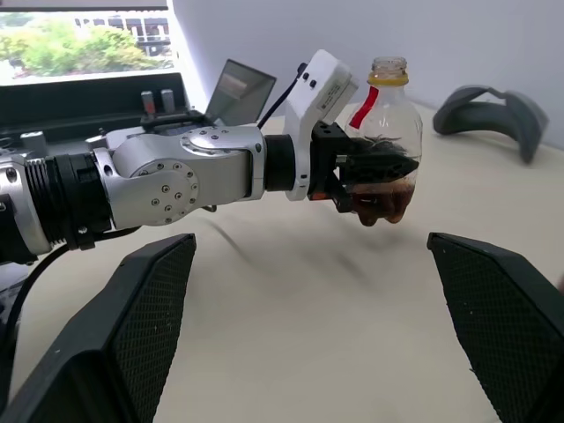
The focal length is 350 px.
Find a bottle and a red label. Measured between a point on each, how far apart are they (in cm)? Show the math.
Bottle: pixel (386, 121), depth ≈ 29.6 cm
Red label: pixel (359, 116), depth ≈ 30.4 cm
Offset across the image ≈ 2.2 cm
Depth offset = 30.4 − 29.6 = 0.8 cm
Distance = √(offset across the image² + depth offset²) = √(2.2² + 0.8²) = 2.3 cm
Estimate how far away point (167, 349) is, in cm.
7.9
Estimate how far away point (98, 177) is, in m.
0.237
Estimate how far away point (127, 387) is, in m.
0.061
